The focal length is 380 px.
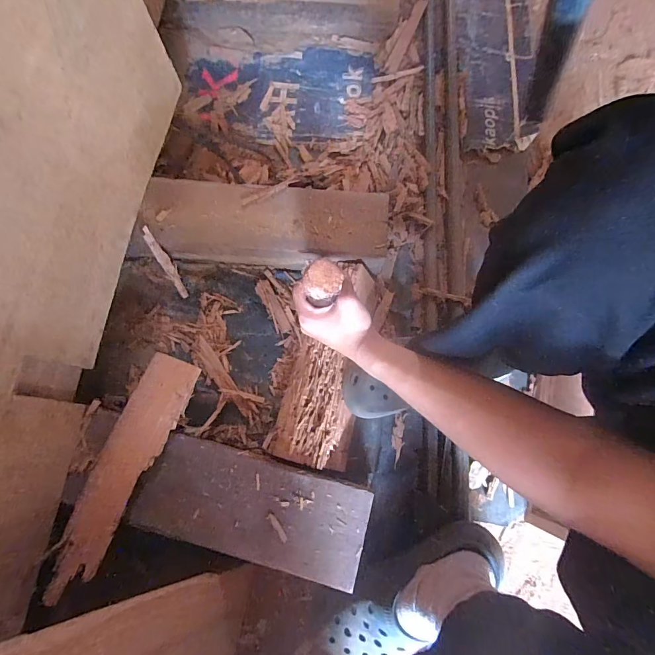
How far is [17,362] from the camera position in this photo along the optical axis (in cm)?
41.1

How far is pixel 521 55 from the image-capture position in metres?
0.775

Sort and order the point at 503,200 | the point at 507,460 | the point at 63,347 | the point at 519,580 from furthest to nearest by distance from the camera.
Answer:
the point at 503,200 → the point at 519,580 → the point at 63,347 → the point at 507,460

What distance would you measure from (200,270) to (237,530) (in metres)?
0.392

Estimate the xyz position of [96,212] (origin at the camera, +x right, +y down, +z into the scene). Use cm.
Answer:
(-30.1, -15.0, 49.8)

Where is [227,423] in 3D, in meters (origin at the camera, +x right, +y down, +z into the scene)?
(-0.146, 0.141, 0.559)

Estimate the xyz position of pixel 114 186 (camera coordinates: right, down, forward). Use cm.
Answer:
(-29.6, -19.7, 53.1)

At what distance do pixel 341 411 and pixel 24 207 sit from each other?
43.6cm

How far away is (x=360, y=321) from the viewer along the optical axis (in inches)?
16.32

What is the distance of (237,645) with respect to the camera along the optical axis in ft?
1.641

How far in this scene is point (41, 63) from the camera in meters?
0.398

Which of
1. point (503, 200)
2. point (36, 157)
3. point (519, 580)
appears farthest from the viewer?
point (503, 200)

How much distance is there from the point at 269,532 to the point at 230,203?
1.556ft

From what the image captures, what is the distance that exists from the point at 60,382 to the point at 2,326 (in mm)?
103

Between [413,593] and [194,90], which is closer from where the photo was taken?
[413,593]

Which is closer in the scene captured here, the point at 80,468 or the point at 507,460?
the point at 507,460

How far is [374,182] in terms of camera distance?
0.673 metres

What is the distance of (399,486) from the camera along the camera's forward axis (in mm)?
535

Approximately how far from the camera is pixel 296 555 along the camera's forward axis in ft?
1.510

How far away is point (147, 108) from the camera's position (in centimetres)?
57.6

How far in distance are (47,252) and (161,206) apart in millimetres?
201

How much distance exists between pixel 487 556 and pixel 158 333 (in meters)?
0.553

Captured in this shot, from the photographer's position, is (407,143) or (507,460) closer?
(507,460)
